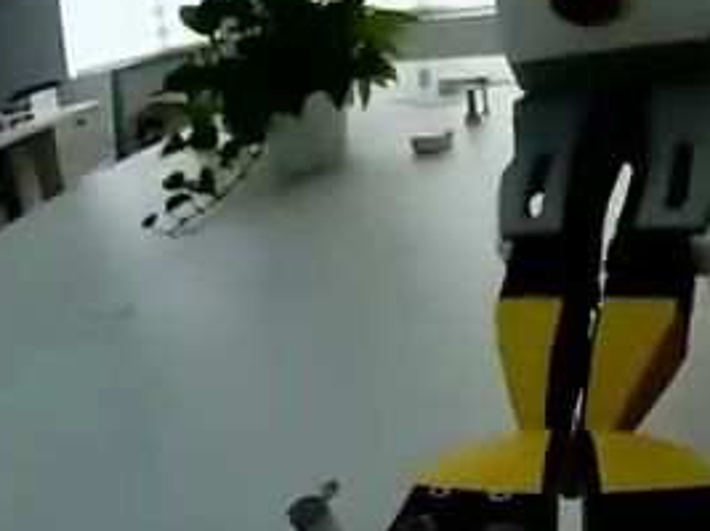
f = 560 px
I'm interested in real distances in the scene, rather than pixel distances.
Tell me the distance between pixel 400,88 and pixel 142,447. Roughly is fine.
Around 1245 mm.
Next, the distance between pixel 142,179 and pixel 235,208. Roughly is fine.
Around 382 mm.
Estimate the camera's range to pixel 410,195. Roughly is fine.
Around 726 mm.
